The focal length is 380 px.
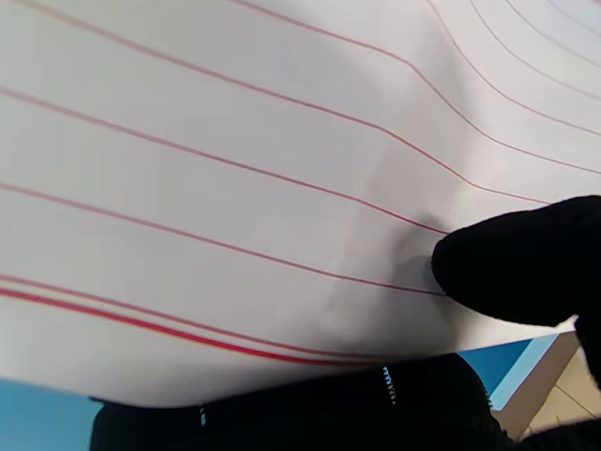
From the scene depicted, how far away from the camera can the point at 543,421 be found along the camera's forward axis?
38.0 cm

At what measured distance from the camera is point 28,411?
0.371 ft

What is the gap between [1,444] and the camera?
0.11m

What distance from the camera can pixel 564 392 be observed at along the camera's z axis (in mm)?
370
